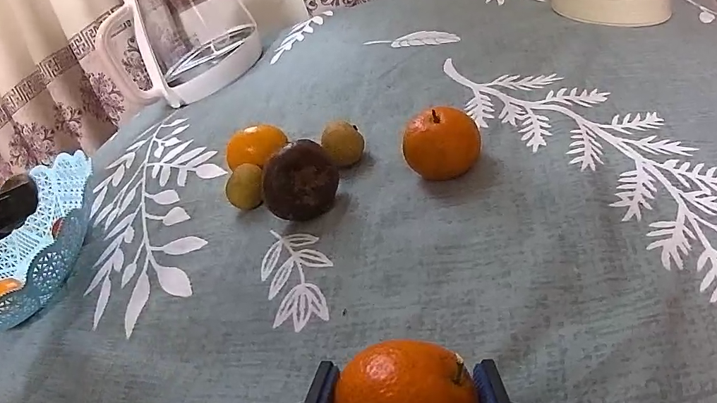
Q: Rebuilding this photo as paper cutout layers, should the large orange located at (x=404, y=399) be placed in front of the dark brown wrinkled fruit located at (x=298, y=176)?
[A] no [B] yes
A: B
Q: Turn the image upside down: which of the dark brown wrinkled fruit located at (x=298, y=176) or the large orange located at (x=404, y=399) would now appear lower?
[A] the large orange [B] the dark brown wrinkled fruit
A: B
Q: Looking at a transparency of this image from the side where it reads correctly, is the blue basket located at (x=44, y=265) to the right or left?
[A] right [B] left
A: B
